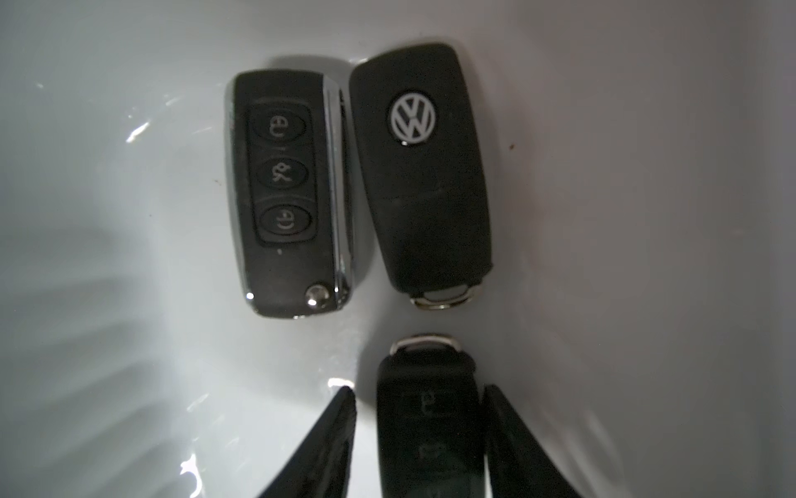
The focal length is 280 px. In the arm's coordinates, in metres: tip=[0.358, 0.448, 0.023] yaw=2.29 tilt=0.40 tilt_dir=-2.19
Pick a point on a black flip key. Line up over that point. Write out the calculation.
Black flip key: at (427, 391)
Going straight down, the gripper lands at: (408, 402)
Gap right in the picture ≈ 0.006 m
Gap up in the picture ≈ 0.015 m
Picture right, in the arm's axes = (cos(yaw), sin(yaw)) = (cos(2.29), sin(2.29)) = (-0.659, 0.752)
Picture up, in the arm's axes = (-sin(yaw), cos(yaw)) = (-0.752, -0.659)
Move = gap right · picture right + gap up · picture up = 0.006 · (-0.659, 0.752) + 0.015 · (-0.752, -0.659) = (-0.015, -0.005) m
Target = tip + move = (0.358, 0.448) + (-0.015, -0.005) = (0.343, 0.443) m
Distance to move = √((-0.015)² + (-0.005)²) = 0.016 m
Lined up already (within 0.02 m)? 0.016 < 0.02, so yes
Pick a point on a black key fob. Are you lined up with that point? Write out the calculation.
Black key fob: at (410, 101)
Going straight down, the gripper lands at: (408, 402)
Gap right in the picture ≈ 0.001 m
Gap up in the picture ≈ 0.087 m
Picture right, in the arm's axes = (cos(yaw), sin(yaw)) = (cos(2.29), sin(2.29)) = (-0.659, 0.752)
Picture up, in the arm's axes = (-sin(yaw), cos(yaw)) = (-0.752, -0.659)
Move = gap right · picture right + gap up · picture up = 0.001 · (-0.659, 0.752) + 0.087 · (-0.752, -0.659) = (-0.066, -0.057) m
Target = tip + move = (0.358, 0.448) + (-0.066, -0.057) = (0.292, 0.391) m
Distance to move = √((-0.066)² + (-0.057)²) = 0.087 m
Lined up (within 0.02 m)? 0.087 ≥ 0.02, so no
